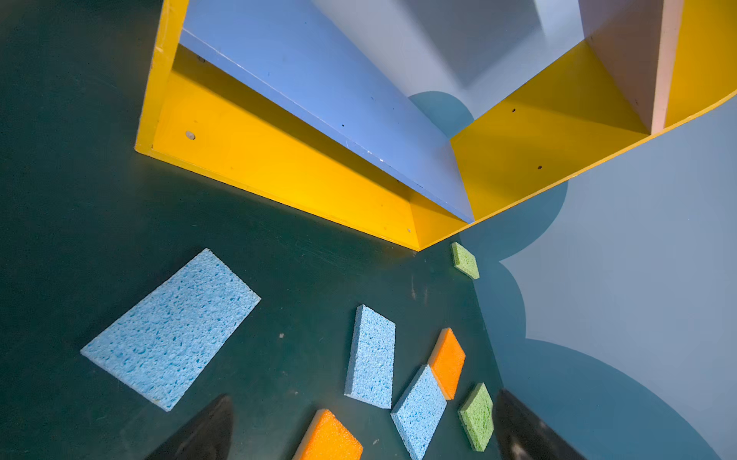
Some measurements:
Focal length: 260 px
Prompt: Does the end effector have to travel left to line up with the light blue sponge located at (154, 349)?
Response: Yes.

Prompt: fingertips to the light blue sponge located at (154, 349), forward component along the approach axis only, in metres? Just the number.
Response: 0.097

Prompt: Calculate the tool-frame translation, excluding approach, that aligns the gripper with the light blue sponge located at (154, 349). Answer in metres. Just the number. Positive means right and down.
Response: -0.169, 0.072

